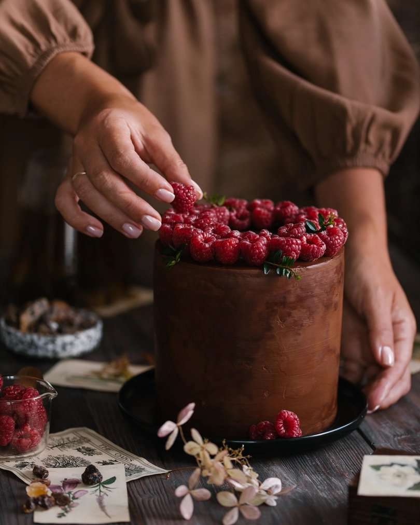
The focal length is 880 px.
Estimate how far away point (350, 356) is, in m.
0.86
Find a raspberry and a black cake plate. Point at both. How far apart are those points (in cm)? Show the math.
Raspberry: pixel (285, 246), depth ≈ 66.9 cm
Black cake plate: pixel (340, 428), depth ≈ 70.6 cm
Offset across the image ≈ 15.2 cm
Depth offset = 70.6 − 66.9 = 3.7 cm
Total distance = √(offset across the image² + depth offset²) = √(15.2² + 3.7²) = 15.6 cm
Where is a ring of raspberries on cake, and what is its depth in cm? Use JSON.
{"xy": [249, 231], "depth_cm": 71.3}
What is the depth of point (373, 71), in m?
0.96
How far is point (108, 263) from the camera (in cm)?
108.0
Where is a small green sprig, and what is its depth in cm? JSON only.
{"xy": [281, 265], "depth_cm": 66.5}
